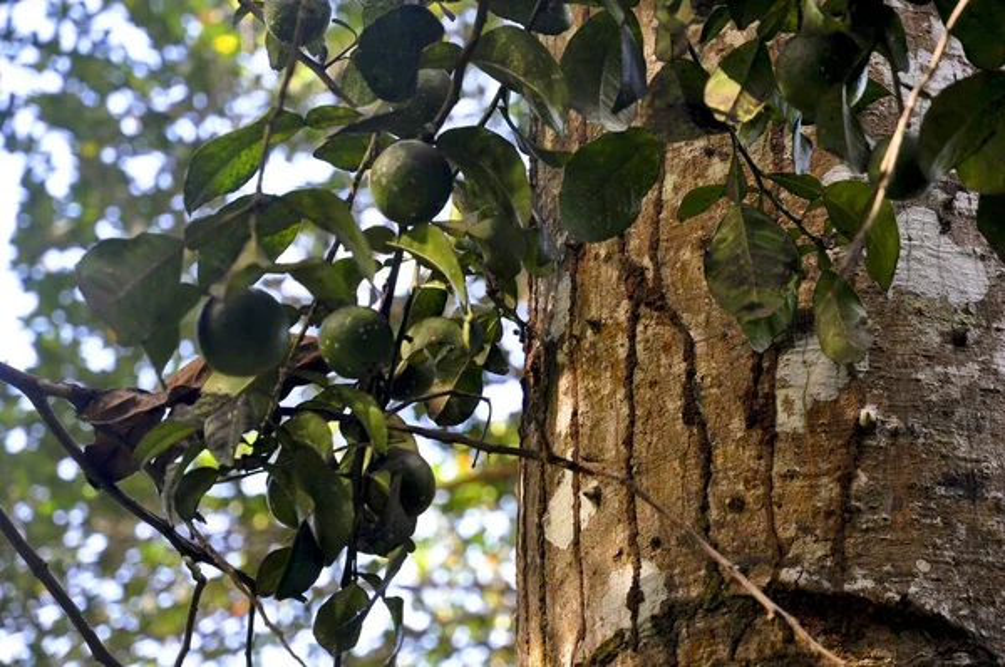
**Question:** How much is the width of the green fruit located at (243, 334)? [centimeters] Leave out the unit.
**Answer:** 4.9

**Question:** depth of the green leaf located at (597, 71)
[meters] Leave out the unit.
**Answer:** 1.309

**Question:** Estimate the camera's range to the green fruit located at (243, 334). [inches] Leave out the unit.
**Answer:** 44.8

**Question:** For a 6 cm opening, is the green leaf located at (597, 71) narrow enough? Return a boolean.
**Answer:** True

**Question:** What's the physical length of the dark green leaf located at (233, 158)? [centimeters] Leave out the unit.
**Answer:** 8.4

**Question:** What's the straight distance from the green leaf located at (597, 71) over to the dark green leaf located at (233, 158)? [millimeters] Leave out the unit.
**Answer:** 232

